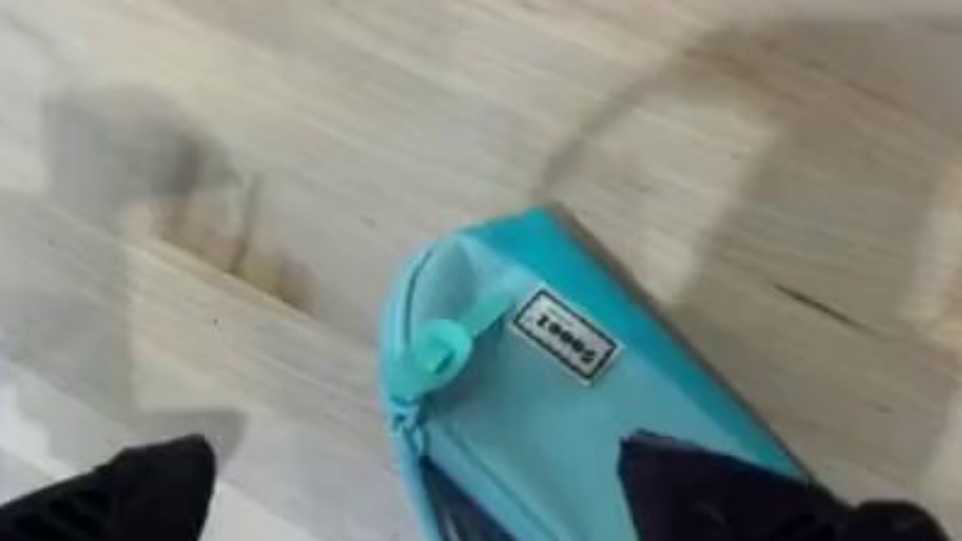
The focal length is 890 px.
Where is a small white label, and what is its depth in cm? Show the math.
Pixel: (549, 322)
Edge pixels: (524, 303), (605, 366)
Apparent span = √((605 − 524)² + (366 − 303)²) = 103 px
Physical span ≈ 3.4 cm
Distance from the camera = focal length × physical span ÷ apparent span = 890 × 3.4 ÷ 103 = 29.4 cm
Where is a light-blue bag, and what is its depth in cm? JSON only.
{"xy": [537, 369], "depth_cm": 29.0}
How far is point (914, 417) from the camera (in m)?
0.310
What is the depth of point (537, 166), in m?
0.330
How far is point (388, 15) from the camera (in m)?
0.334
